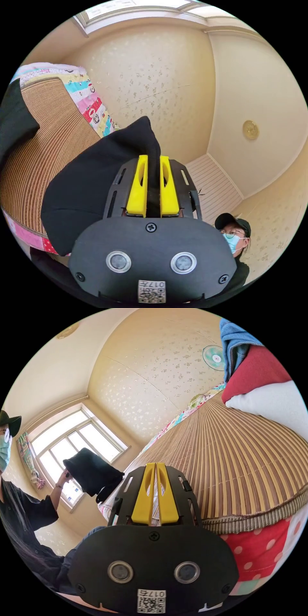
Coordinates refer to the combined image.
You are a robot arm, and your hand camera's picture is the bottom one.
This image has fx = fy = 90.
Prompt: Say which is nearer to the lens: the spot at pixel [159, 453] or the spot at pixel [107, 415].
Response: spot at pixel [159, 453]

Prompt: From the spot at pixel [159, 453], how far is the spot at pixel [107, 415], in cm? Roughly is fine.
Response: 240

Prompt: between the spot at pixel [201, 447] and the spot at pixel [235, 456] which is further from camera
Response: spot at pixel [201, 447]

